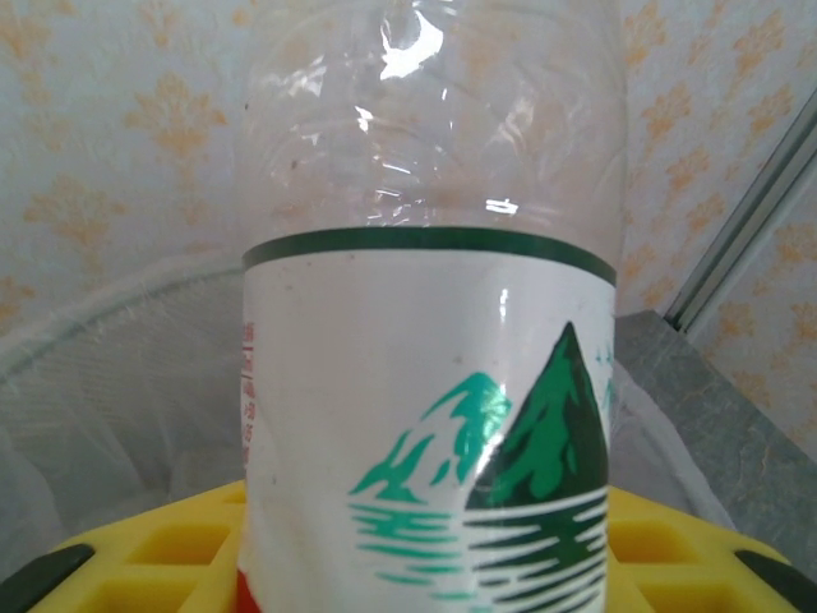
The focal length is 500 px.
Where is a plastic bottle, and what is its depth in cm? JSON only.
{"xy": [480, 465], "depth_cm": 5.0}
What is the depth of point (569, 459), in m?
0.054
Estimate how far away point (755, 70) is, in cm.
47.6
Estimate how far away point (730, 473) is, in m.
0.522
